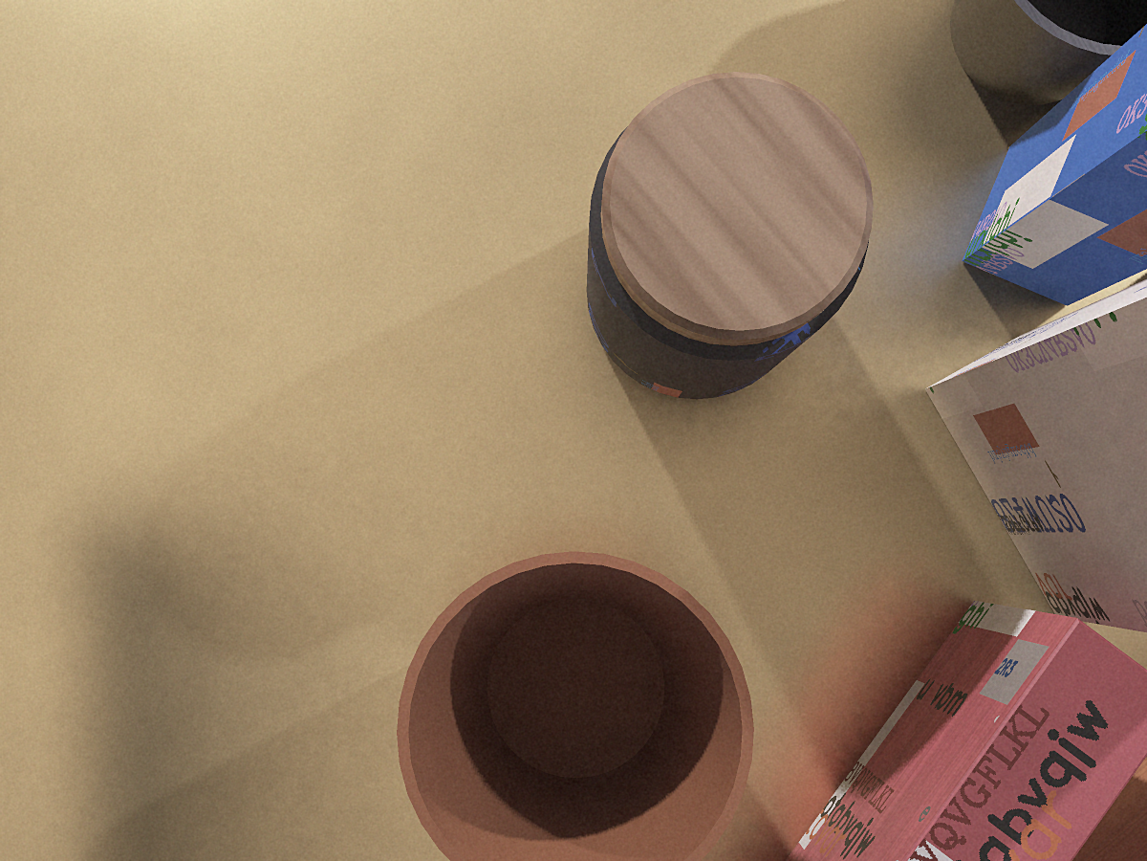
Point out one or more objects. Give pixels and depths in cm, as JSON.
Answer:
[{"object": "cup", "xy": [574, 717], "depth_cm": 46.6}]

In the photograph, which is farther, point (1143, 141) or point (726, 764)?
point (726, 764)

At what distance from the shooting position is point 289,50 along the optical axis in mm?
486

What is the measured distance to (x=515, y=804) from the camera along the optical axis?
1.387 ft

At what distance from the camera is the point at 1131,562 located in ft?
1.24

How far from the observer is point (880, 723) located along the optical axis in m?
0.47

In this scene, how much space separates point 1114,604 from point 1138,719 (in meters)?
0.05

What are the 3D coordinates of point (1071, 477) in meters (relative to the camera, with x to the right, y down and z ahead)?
(0.136, 0.013, 0.388)

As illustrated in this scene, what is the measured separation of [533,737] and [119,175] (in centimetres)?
23.4

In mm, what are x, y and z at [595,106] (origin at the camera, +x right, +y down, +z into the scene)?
(8, -110, 484)

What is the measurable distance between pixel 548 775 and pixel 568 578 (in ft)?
0.30

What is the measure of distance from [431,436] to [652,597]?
116mm

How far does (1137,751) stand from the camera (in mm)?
371

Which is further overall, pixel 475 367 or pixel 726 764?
pixel 475 367

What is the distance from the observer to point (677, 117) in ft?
1.15

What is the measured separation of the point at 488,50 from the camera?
486 mm

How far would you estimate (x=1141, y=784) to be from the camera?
0.45m
